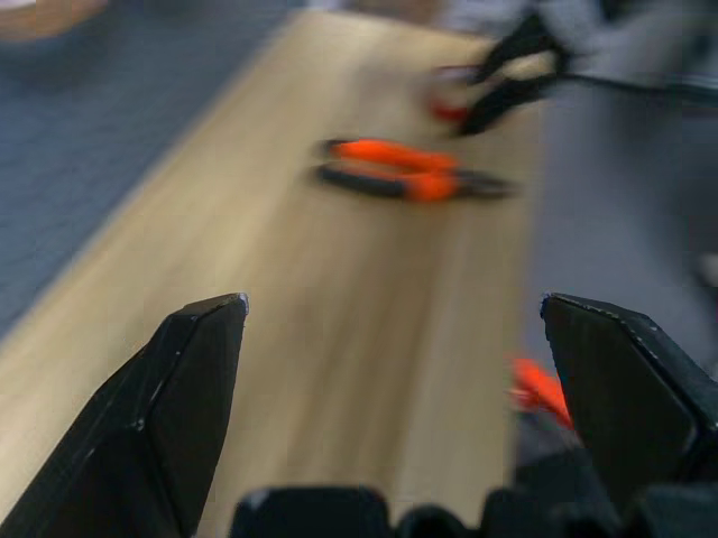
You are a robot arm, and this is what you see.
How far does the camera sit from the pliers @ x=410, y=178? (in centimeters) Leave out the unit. 31.4
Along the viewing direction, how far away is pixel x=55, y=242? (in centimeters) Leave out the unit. 25.8
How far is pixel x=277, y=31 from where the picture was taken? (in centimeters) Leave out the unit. 44.1
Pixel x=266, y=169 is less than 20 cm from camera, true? no
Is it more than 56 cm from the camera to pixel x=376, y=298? no
